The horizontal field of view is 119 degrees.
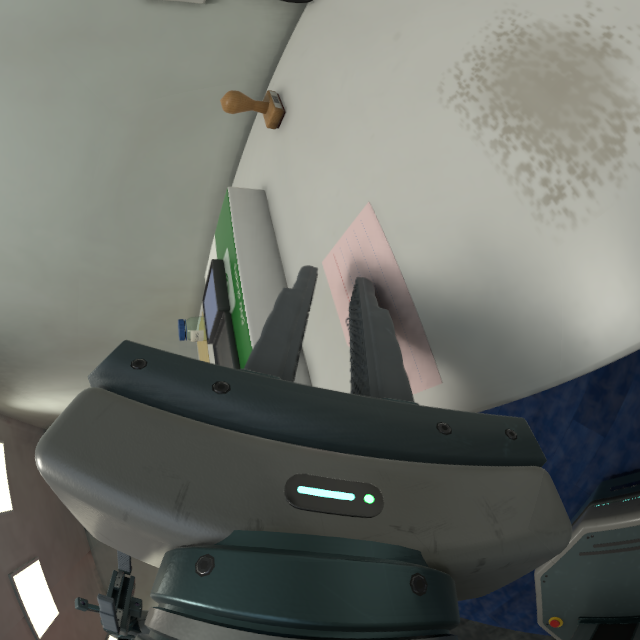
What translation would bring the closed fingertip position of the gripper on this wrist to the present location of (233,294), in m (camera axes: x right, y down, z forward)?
(-0.104, -0.006, 0.121)

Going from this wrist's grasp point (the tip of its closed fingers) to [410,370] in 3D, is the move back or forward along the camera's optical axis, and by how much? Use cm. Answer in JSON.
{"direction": "back", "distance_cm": 3.1}

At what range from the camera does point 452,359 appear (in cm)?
14.9

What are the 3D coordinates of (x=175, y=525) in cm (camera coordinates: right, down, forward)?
(-2.5, 3.5, 4.0)

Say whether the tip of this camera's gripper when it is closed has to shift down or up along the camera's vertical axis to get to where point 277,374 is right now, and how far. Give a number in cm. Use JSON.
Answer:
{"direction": "down", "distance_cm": 3.9}

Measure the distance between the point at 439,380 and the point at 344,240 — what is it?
126mm

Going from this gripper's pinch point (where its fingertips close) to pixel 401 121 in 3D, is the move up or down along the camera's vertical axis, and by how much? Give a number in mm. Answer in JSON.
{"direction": "up", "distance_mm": 104}

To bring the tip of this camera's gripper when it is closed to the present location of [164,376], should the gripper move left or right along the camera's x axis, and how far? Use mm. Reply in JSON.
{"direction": "left", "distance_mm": 49}

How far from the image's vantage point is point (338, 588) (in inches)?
1.17

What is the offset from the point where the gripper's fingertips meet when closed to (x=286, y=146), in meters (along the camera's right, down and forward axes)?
(-0.048, -0.177, 0.106)

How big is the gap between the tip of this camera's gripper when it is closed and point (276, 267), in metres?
0.137

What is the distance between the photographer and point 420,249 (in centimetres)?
16.3

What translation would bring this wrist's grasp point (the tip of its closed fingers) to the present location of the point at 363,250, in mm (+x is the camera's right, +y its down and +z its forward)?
(21, -27, 1)

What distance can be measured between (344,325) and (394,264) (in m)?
0.070

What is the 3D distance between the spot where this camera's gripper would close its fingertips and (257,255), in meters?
0.148

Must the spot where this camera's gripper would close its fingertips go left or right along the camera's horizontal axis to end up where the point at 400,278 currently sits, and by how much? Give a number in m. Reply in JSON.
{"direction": "right", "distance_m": 0.039}

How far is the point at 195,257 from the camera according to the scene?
0.733m

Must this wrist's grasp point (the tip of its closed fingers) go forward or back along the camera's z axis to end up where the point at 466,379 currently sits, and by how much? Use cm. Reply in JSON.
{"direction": "back", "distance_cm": 6.6}

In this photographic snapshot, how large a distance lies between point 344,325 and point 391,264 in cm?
6.8

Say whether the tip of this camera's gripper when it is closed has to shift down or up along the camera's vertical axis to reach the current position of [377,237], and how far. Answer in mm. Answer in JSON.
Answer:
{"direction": "up", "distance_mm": 32}
